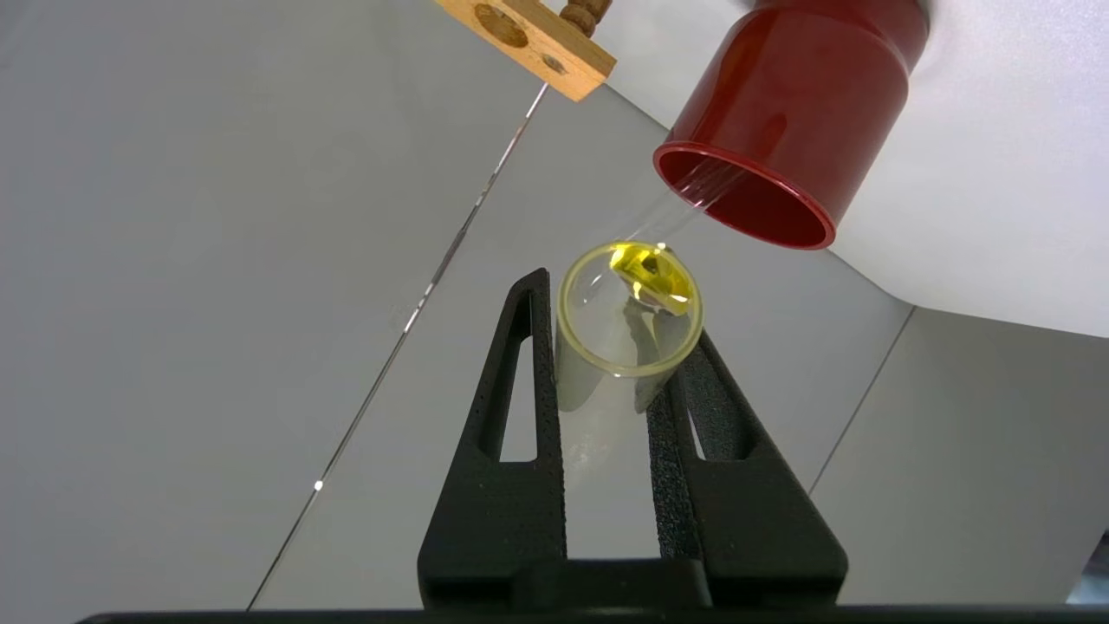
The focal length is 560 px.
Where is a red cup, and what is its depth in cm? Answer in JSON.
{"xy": [791, 111], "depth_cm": 20.7}
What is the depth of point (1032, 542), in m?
0.647
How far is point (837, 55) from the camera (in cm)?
20.7
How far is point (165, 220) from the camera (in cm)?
37.1
